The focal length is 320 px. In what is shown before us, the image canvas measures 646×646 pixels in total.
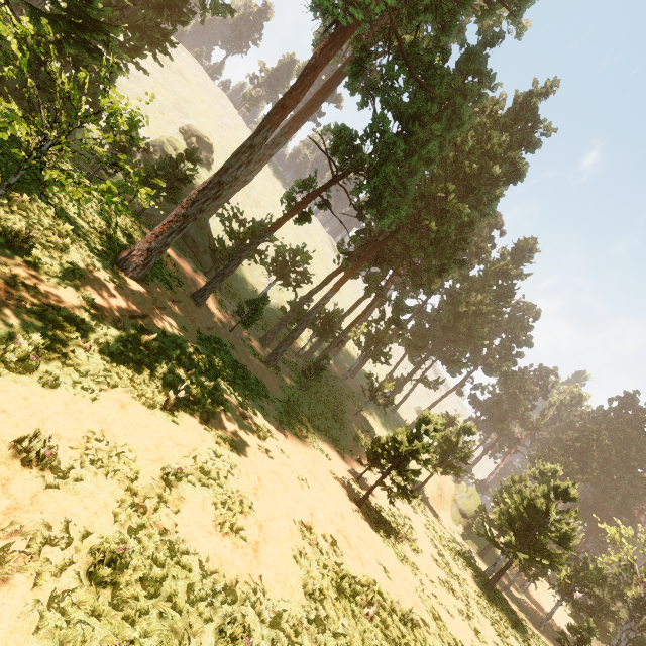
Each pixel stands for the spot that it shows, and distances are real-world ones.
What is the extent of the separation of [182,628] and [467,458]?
31.7 m

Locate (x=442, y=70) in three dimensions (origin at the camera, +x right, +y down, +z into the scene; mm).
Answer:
(7603, -16072, 20531)

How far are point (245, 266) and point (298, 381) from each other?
2312cm

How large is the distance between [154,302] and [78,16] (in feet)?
34.1

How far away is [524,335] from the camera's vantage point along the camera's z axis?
53.3 m

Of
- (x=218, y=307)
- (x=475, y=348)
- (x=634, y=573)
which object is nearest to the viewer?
(x=218, y=307)

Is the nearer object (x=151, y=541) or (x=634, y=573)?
(x=151, y=541)

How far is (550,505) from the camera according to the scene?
2059 cm

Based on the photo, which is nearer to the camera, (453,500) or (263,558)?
(263,558)

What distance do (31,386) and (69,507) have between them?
10.1 feet

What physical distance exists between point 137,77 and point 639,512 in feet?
386

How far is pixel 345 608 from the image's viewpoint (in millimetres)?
7500

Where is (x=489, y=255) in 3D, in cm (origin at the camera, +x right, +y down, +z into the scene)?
(2157, -872, 4197)

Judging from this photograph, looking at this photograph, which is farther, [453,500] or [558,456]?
[558,456]

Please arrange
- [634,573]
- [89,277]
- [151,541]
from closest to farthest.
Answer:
1. [151,541]
2. [89,277]
3. [634,573]

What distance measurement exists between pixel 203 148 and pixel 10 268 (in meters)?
46.5

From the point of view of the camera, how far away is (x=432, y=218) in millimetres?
24891

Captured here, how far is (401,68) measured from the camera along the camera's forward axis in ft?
62.1

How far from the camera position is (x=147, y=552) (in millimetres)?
5098

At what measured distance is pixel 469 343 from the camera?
4878cm

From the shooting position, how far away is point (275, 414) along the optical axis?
18.3 metres

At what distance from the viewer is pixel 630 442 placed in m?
57.8

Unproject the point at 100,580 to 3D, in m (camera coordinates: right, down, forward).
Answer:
(-2.92, 3.38, 4.24)
